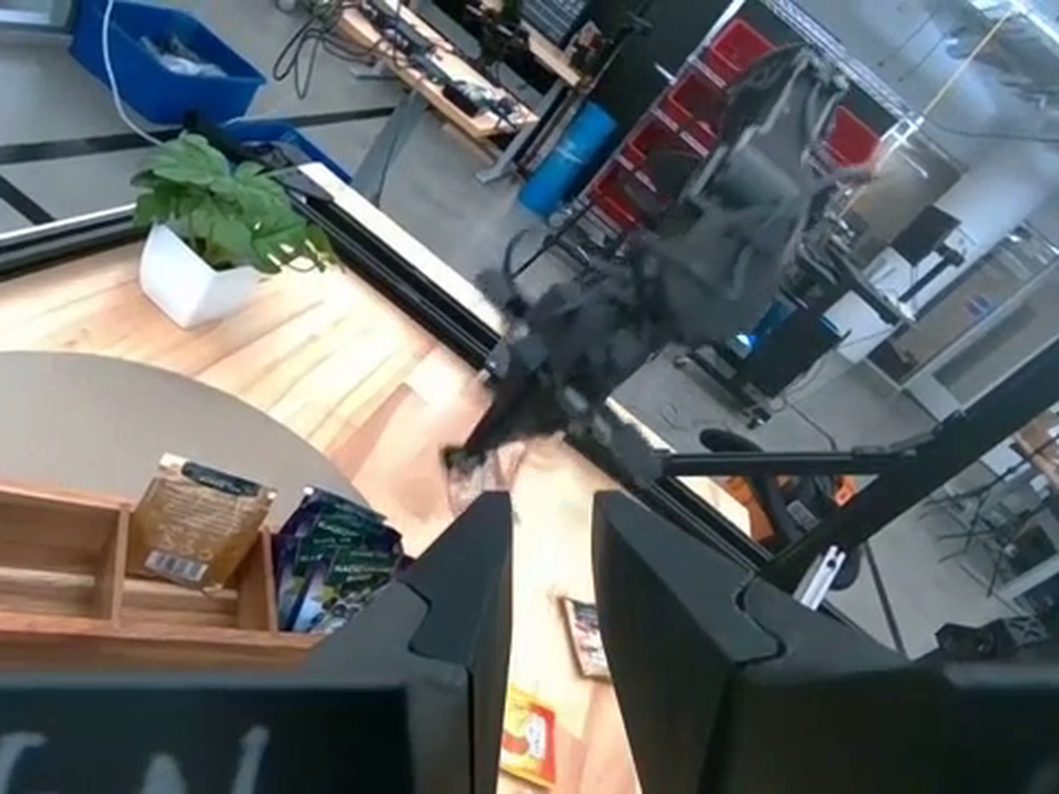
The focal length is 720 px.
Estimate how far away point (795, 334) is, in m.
3.780
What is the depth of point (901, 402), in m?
5.018
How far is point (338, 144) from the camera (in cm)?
334.2
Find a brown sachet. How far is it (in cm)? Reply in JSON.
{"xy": [199, 519], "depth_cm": 38.5}
